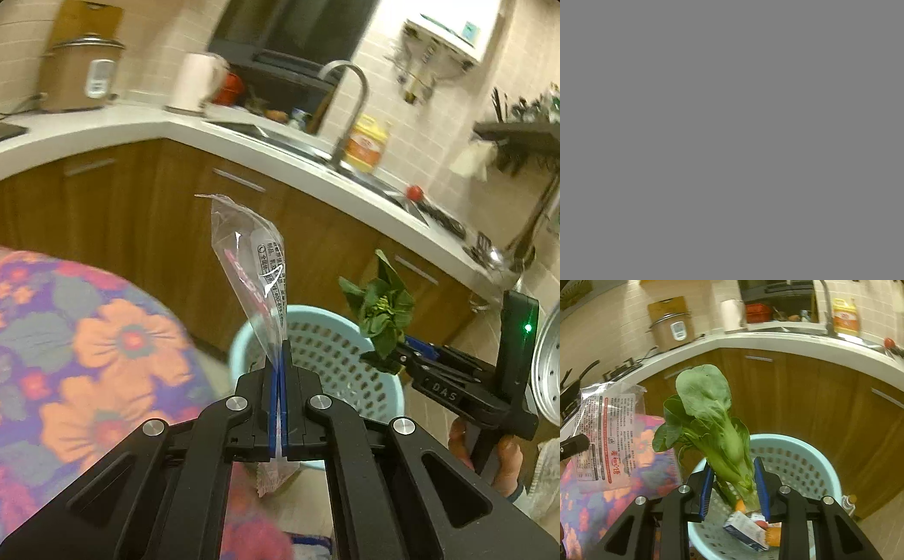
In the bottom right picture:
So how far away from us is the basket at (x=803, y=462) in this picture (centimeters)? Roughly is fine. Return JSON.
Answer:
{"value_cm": 27}
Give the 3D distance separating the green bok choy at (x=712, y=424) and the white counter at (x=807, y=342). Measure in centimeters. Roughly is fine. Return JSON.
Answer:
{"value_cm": 41}
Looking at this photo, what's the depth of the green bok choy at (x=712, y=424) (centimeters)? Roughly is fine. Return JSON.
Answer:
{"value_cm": 10}
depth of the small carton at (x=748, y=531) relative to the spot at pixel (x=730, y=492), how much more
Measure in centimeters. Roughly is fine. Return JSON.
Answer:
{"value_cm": 17}
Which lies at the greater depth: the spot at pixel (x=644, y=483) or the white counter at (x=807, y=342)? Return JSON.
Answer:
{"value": "white counter at (x=807, y=342)"}
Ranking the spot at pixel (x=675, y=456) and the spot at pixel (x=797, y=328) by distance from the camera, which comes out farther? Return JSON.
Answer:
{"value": "spot at pixel (x=797, y=328)"}
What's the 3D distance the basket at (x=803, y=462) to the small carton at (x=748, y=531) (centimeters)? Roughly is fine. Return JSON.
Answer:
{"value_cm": 21}
